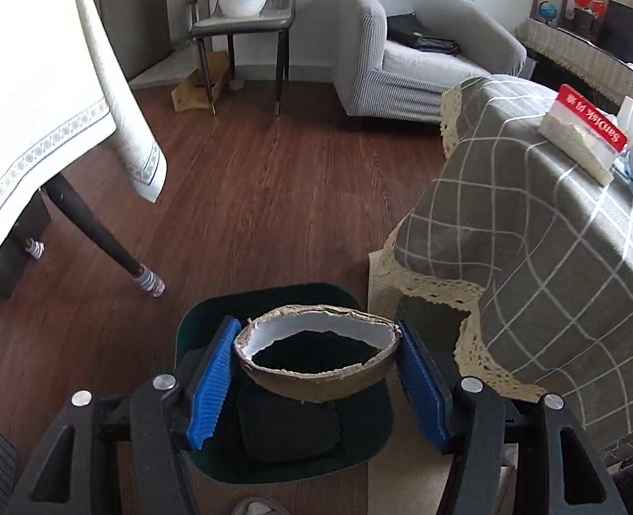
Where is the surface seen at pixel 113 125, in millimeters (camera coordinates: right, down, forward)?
(-262, -166, 300)

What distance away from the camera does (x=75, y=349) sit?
21.24 inches

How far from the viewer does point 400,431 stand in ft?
1.646

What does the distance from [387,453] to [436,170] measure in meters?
0.928

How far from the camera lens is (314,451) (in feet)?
1.531

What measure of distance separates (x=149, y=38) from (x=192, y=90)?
3.838ft

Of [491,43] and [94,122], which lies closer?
[94,122]

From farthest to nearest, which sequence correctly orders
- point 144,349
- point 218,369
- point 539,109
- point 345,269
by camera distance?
point 345,269
point 144,349
point 539,109
point 218,369

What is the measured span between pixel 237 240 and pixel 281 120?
0.678m

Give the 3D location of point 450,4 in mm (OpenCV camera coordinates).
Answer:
(630, -1167, 941)

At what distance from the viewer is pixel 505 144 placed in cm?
18.5

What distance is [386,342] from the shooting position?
11.4 cm

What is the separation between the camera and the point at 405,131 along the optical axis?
3.890 feet

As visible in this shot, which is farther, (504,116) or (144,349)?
(144,349)

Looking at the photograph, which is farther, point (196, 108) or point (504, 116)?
point (196, 108)

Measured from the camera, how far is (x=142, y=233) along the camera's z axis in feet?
2.528

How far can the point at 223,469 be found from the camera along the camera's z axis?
0.290 meters

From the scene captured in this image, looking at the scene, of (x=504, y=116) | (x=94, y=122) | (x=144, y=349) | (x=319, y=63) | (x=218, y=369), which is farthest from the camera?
(x=319, y=63)

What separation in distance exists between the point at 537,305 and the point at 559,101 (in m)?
0.174

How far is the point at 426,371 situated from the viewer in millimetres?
83

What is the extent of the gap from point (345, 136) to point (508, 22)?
1.266 metres

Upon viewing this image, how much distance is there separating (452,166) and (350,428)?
17.17 inches

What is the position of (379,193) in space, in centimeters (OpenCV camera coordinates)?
(19.4, -19.6, 91.6)
